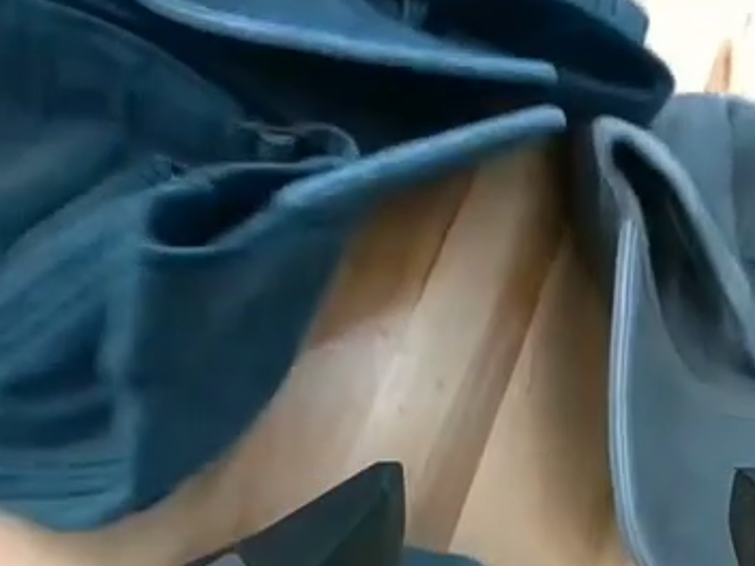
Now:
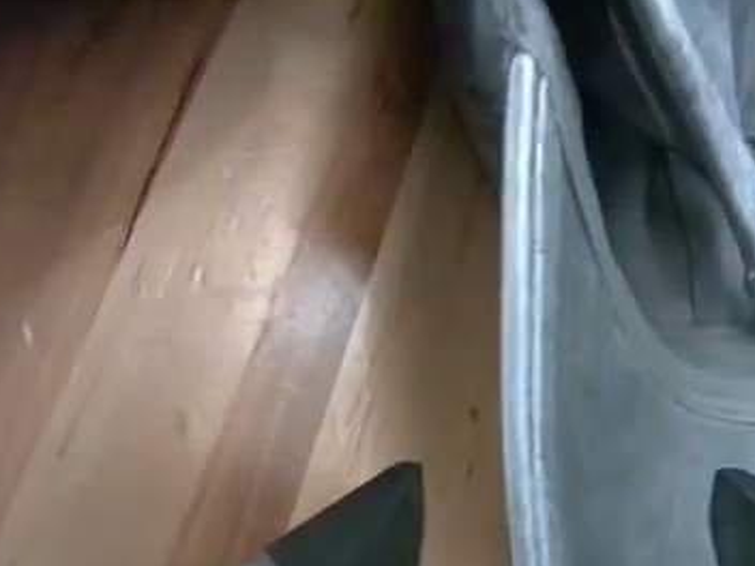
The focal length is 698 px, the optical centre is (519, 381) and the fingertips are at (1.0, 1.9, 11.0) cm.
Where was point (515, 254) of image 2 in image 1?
[618, 327]
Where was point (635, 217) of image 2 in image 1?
[675, 303]
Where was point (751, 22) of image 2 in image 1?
[748, 196]
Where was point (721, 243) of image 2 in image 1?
[724, 321]
